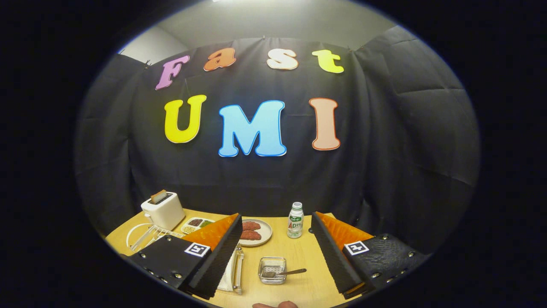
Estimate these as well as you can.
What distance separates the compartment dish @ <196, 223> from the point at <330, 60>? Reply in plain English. Straight line: 1285 mm.
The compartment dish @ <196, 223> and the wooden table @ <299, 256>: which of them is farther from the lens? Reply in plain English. The compartment dish sits farther back.
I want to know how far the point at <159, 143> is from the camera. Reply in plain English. The point at <159, 143> sits about 612 mm away.
